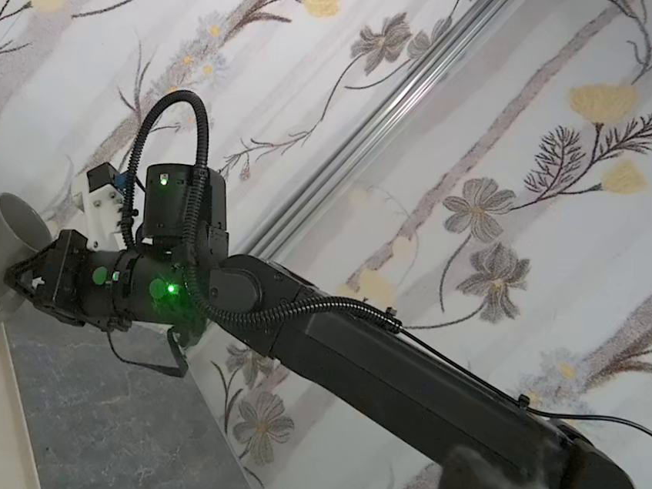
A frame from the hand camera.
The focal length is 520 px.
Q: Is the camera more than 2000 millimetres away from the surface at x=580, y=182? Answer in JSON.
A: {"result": false}
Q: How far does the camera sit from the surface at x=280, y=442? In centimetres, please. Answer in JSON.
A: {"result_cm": 89.3}
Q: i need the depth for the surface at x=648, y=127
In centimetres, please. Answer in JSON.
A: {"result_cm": 84.4}
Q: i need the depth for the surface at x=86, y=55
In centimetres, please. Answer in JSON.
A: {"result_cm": 56.4}
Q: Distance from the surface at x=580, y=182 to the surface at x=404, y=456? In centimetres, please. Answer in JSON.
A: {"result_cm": 43.8}
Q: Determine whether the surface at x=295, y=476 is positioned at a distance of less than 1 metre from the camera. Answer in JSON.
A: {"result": true}
